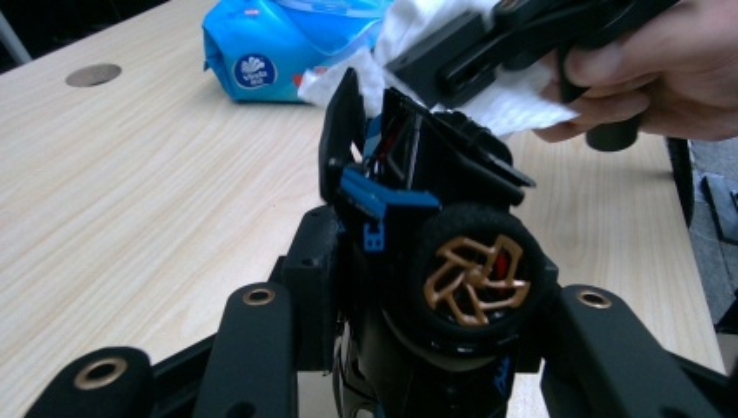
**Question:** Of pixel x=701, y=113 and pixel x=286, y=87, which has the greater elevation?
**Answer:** Pixel x=701, y=113

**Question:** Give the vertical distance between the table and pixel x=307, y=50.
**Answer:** 0.051 m

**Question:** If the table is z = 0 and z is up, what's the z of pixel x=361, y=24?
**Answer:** 0.066 m

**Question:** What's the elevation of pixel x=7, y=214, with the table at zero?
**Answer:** 0.000 m

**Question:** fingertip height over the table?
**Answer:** 0.092 m

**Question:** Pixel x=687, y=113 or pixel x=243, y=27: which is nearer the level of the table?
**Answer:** Pixel x=243, y=27

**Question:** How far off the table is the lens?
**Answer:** 0.180 m

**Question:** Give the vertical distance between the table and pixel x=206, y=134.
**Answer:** 0.000 m

